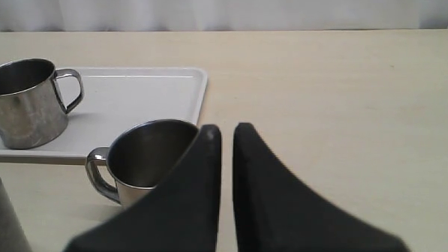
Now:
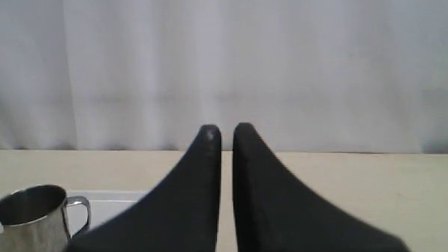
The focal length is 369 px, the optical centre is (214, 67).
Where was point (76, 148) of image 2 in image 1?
[63, 29]
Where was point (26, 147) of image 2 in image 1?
[12, 29]
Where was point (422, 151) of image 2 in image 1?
[420, 26]
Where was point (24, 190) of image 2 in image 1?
[10, 64]
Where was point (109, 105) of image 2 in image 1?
out of view
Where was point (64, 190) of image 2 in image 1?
[52, 64]
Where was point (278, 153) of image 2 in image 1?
[271, 32]
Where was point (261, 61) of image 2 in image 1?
out of view
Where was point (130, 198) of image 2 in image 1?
[122, 73]
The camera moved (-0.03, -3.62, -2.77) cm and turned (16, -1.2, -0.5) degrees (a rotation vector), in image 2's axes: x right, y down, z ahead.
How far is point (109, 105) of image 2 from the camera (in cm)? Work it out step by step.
In image 1: out of view, so can't triangulate
Estimated depth ~ 76.2 cm
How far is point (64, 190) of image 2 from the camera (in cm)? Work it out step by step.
In image 1: (52, 64)
Lens distortion: small
Without the rotation = (52, 64) rotated by (-16, 1.2, 0.5) degrees = (55, 168)
Shift in y = 168 - 190 = -22 px
Pixels from centre = 168 - 67 = 101 px
Depth = (focal length * move down - pixels from centre * move ahead) / shift = (369 * (-3.62) - 101 * (-2.77)) / (-22) = (-1335.78 - (-279.77)) / (-22) = -1056.01 / (-22) = 48.0 cm
